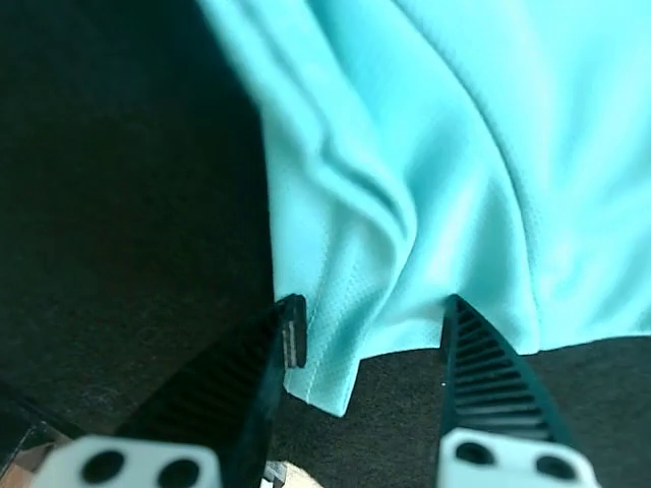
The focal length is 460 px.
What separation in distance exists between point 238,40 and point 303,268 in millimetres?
59

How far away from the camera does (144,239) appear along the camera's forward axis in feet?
0.428

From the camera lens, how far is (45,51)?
106mm

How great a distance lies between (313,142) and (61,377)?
0.128 meters

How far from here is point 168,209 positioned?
0.409ft

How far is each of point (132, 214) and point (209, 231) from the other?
0.069 ft

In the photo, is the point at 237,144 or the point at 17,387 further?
the point at 17,387

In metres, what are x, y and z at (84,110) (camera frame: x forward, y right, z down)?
(0.113, -0.057, -0.031)

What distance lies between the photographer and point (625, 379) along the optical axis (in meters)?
0.148

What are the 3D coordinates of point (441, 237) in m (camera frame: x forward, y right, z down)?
(0.120, 0.032, 0.000)

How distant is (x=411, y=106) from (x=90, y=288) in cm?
10.8

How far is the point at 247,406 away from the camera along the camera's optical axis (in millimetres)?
90

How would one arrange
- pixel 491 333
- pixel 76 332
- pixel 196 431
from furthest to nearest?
pixel 76 332
pixel 491 333
pixel 196 431

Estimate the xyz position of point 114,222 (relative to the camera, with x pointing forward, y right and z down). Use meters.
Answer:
(0.129, -0.057, -0.004)

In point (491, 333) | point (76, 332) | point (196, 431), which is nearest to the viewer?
point (196, 431)

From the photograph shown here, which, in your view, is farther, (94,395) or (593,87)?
(94,395)

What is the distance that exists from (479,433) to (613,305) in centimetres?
7.1

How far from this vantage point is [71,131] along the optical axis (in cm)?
11.6

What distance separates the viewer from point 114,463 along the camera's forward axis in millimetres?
73

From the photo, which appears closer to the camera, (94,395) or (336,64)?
(336,64)

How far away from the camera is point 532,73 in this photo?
0.102 m

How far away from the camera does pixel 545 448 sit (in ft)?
0.244
